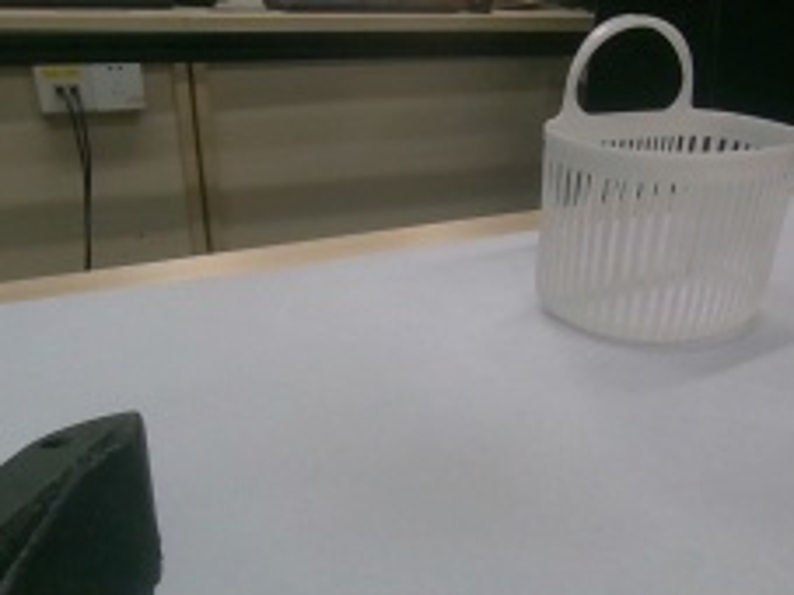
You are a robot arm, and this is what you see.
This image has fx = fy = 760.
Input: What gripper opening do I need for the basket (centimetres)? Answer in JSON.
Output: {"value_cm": 11.7}
